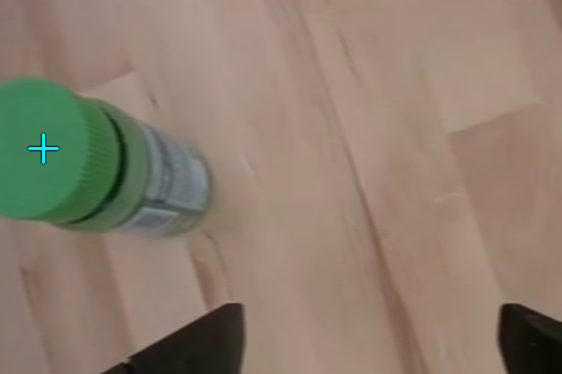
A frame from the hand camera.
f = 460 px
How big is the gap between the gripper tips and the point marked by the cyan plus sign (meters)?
0.108 m.
